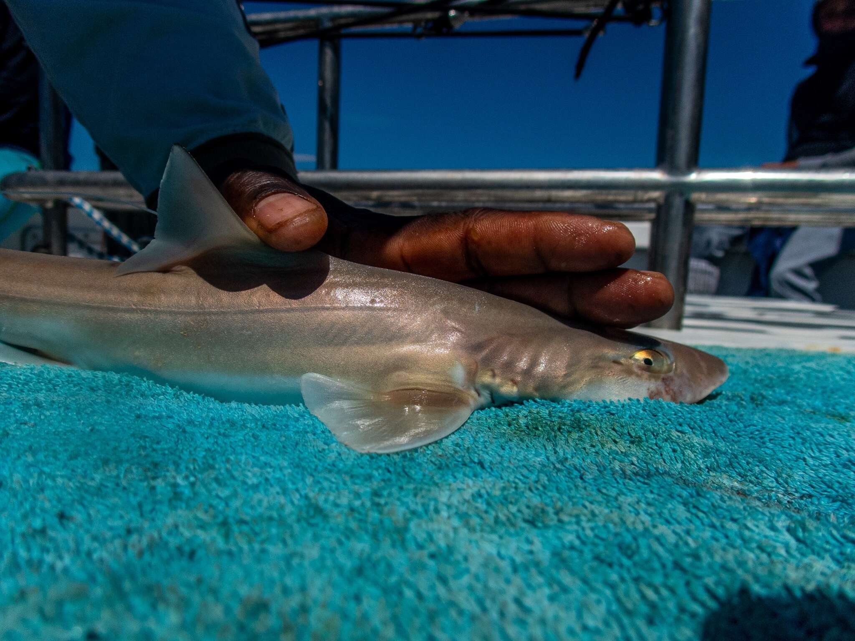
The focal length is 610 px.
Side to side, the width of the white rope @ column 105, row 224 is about 11 mm.
